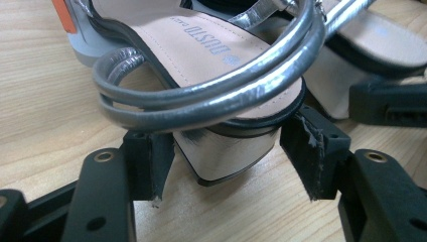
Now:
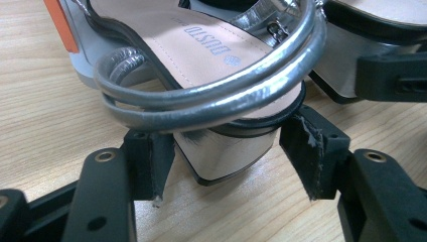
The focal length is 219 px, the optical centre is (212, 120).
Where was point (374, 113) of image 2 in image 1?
hidden
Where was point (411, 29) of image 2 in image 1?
moved
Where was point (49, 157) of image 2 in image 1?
[45, 112]
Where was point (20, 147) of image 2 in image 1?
[19, 103]
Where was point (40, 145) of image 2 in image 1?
[37, 102]
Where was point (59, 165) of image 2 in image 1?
[54, 119]
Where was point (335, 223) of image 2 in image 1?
hidden
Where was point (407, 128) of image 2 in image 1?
hidden
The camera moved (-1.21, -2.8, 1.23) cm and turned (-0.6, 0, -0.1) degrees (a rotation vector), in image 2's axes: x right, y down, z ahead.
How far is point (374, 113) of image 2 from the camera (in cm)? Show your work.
Match in image 1: hidden, so can't triangulate
Depth by eye ≈ 18.4 cm
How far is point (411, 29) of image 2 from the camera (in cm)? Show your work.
Match in image 1: it moved, so can't triangulate
Depth by eye ≈ 10.0 cm
